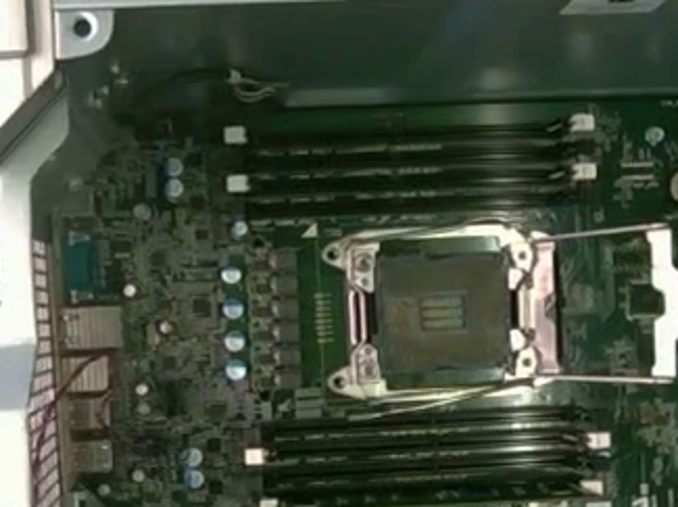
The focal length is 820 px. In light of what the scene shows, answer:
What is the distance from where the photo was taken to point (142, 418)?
0.34 meters

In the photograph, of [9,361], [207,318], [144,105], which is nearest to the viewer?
[9,361]

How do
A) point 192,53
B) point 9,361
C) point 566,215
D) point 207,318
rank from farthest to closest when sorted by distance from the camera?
point 566,215 → point 207,318 → point 192,53 → point 9,361

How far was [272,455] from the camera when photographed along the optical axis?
0.34 metres

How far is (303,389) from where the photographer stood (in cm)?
35.6

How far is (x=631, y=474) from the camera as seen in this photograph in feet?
1.23

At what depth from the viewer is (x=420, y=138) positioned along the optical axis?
371 mm

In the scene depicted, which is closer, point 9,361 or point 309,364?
point 9,361

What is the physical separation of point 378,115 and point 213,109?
2.82 inches

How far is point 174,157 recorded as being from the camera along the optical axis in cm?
35.1

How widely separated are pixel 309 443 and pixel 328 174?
11.7 centimetres

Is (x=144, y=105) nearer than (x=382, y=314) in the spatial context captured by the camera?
Yes

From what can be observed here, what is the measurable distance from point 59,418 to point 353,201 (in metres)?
0.15

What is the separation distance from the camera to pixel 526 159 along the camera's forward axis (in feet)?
1.23

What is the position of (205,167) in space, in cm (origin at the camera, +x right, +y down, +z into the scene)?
(-5.8, -3.7, 35.7)

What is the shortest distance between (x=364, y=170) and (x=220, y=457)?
0.14 meters

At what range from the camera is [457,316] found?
36.7 centimetres

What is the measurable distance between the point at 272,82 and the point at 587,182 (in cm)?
14.6

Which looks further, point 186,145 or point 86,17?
point 186,145

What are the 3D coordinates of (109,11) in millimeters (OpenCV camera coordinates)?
(-59, -61, 211)

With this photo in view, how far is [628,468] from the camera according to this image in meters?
0.37

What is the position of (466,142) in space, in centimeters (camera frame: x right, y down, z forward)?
(5.4, -4.7, 37.3)

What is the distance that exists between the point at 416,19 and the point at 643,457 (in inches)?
9.13
